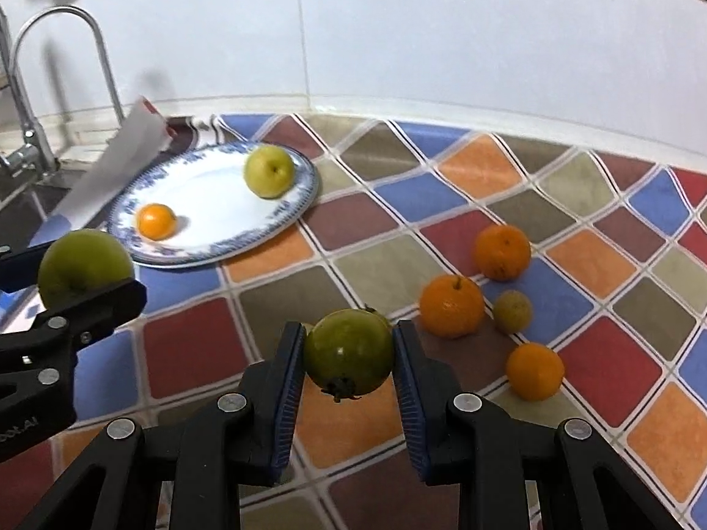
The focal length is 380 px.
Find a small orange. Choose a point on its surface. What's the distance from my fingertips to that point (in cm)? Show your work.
Where the fingertips would meet: pixel (351, 333), depth ≈ 12.9 cm
Small orange: pixel (453, 304), depth ≈ 21.3 cm
Forward = object depth − fingertip depth = 21.3 − 12.9 = 8.4 cm
Right of the fingertips ≈ 6.0 cm
Down from the fingertips ≈ 0.8 cm
Total distance = √(forward² + right² + down²) = √(8.4² + 6.0² + 0.8²) = 10.4 cm
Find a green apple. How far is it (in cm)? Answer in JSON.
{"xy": [86, 260], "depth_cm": 13.4}
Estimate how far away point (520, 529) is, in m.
0.040
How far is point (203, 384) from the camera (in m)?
0.207
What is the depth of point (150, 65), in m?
0.447
